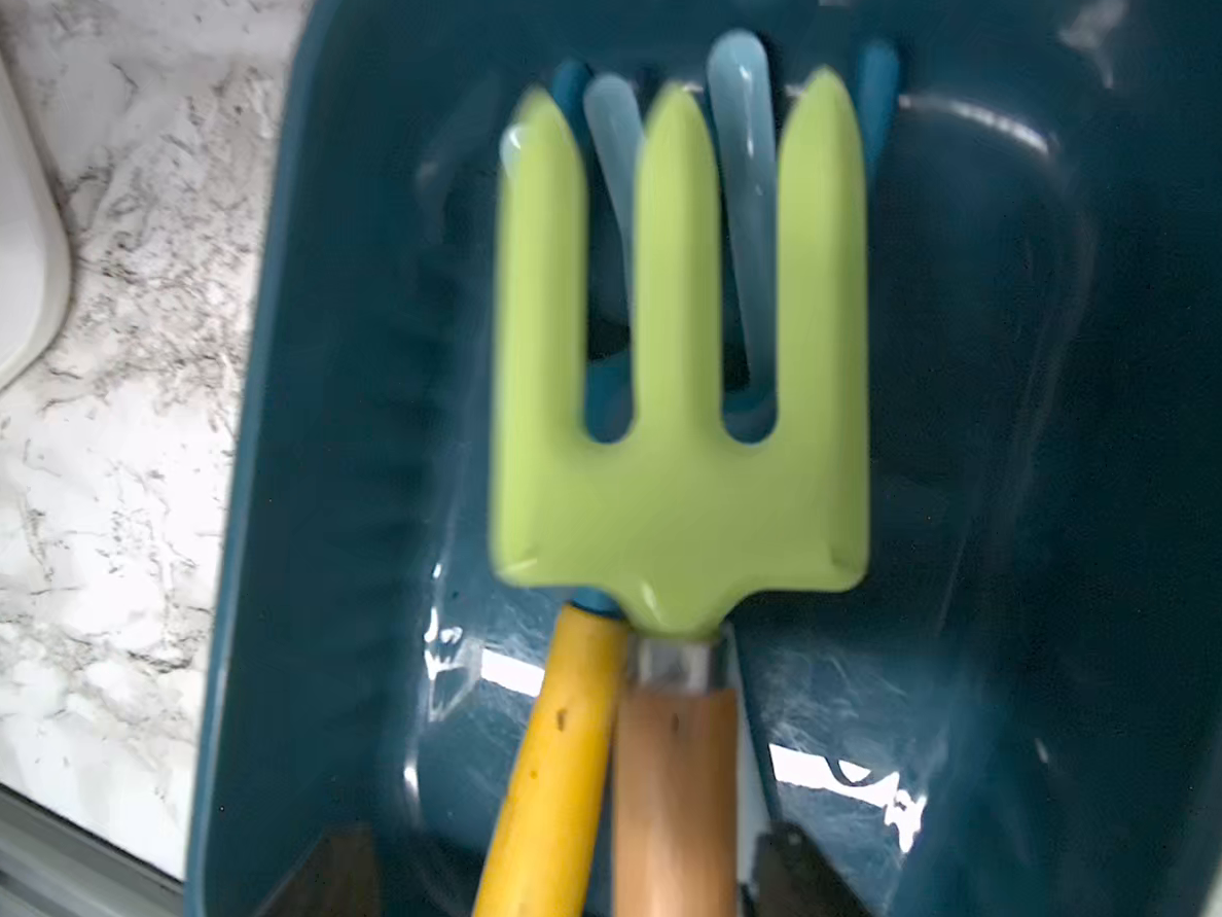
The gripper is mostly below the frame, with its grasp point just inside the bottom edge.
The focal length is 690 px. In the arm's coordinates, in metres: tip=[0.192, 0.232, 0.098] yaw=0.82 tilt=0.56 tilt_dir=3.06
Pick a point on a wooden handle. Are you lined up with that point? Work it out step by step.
Wooden handle: pixel (679, 733)
Going straight down, the gripper lands at: (637, 764)
Error right in the picture ≈ 0.007 m
Error up in the picture ≈ 0.006 m
Picture right, in the arm's axes = (cos(yaw), sin(yaw)) = (cos(0.82), sin(0.82)) = (0.682, 0.731)
Picture up, in the arm's axes = (-sin(yaw), cos(yaw)) = (-0.731, 0.682)
Move = error right · picture right + error up · picture up = 0.007 · (0.682, 0.731) + 0.006 · (-0.731, 0.682) = (0.000, 0.009) m
New position = tip + move = (0.192, 0.232) + (0.000, 0.009) = (0.192, 0.241) m
Distance to move = √(0.000² + 0.009²) = 0.009 m
Lined up (within 0.02 m)? 0.009 < 0.02, so yes
